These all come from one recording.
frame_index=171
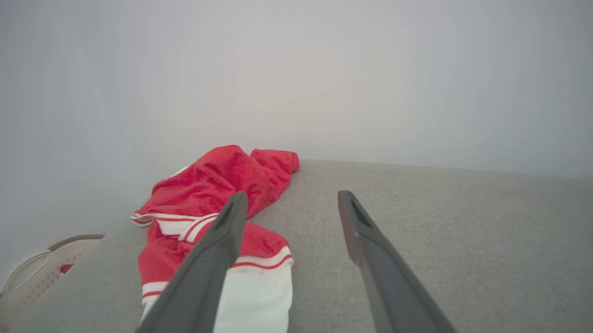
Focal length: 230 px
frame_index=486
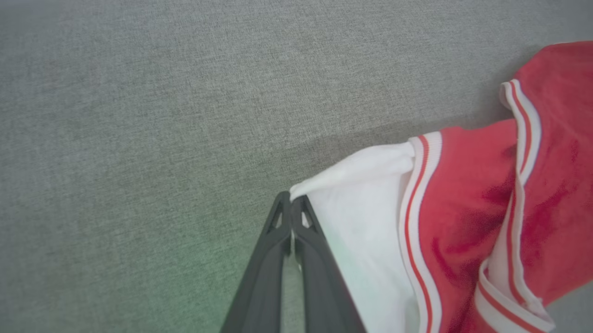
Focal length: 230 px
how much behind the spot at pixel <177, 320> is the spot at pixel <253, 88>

approximately 0.031 m

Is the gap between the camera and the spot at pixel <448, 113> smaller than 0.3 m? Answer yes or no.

yes

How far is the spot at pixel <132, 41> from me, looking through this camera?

approximately 0.145 m

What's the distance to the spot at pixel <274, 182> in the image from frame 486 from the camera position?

approximately 0.142 m

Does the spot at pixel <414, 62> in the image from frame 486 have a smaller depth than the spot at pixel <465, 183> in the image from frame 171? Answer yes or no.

yes

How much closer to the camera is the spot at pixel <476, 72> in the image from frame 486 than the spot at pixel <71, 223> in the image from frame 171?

0.450 m

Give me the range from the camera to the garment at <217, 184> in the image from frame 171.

approximately 0.278 m

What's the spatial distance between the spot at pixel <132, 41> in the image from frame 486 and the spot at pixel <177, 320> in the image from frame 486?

approximately 0.176 m

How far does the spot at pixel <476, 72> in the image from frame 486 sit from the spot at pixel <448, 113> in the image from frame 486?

approximately 0.059 m

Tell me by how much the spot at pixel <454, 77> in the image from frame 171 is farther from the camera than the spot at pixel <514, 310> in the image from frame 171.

approximately 0.304 m

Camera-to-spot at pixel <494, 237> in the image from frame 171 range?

approximately 0.256 m

